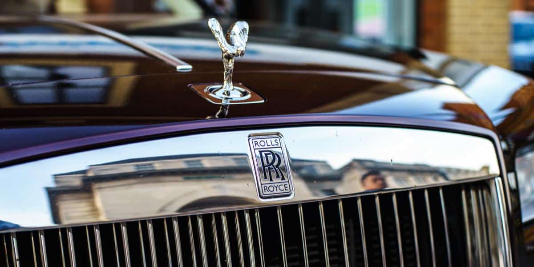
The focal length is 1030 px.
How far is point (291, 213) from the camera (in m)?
1.242
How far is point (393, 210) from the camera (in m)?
1.287
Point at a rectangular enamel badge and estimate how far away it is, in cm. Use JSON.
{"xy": [270, 166], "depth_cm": 118.8}
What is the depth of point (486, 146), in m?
1.328
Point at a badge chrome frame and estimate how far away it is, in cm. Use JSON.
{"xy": [259, 166], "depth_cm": 118.4}
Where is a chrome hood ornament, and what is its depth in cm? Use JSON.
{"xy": [228, 55], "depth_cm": 126.5}
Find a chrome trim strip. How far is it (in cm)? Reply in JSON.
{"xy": [125, 41], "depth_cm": 155.4}
